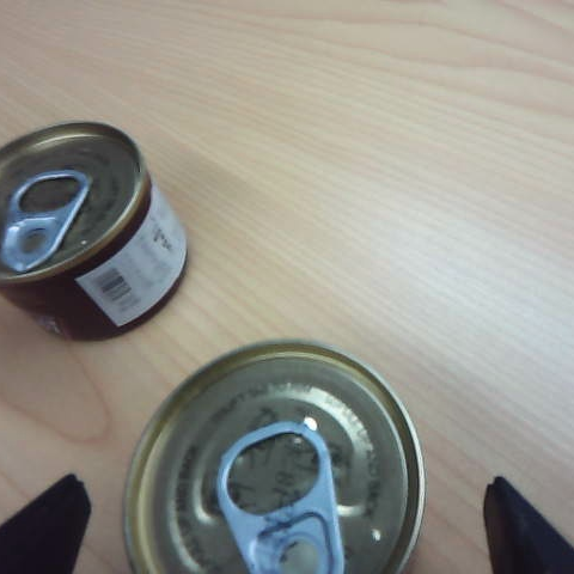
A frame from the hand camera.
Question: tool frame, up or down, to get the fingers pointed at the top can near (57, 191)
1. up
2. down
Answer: 1

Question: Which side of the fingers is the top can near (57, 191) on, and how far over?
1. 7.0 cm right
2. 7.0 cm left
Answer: 2

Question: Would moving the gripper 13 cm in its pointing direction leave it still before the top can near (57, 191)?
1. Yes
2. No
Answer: 2

